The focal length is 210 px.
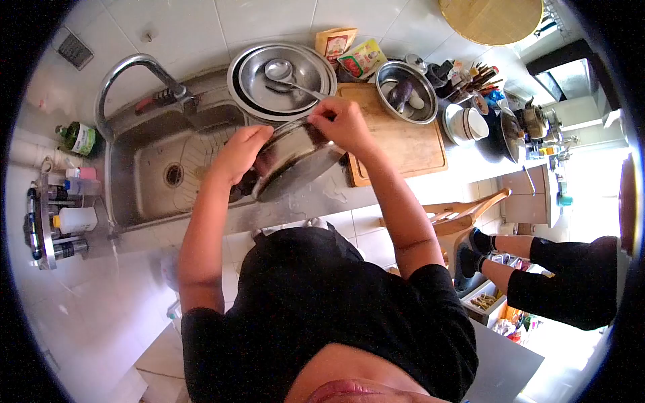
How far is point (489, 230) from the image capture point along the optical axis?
1797 millimetres

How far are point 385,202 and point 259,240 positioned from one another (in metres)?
0.310

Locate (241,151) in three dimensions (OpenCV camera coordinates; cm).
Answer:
(-11.3, -8.2, 27.7)

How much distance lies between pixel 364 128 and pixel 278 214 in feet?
1.208

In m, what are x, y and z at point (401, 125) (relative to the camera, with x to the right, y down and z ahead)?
(0.273, -0.271, 0.603)

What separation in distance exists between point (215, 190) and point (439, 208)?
1488 millimetres

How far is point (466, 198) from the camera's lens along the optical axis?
1728mm

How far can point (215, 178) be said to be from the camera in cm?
27.4

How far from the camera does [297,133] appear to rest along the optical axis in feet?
1.071

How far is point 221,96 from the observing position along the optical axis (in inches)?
21.09

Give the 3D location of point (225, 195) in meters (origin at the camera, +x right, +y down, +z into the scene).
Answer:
(-0.147, -0.019, 0.301)

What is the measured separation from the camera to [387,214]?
35.4cm

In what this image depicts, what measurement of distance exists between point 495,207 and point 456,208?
47.52 inches

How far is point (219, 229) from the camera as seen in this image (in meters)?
0.311

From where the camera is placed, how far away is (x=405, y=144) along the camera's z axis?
0.606m

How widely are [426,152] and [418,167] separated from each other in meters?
0.074

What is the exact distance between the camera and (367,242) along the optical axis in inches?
59.01

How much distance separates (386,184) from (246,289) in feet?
1.260
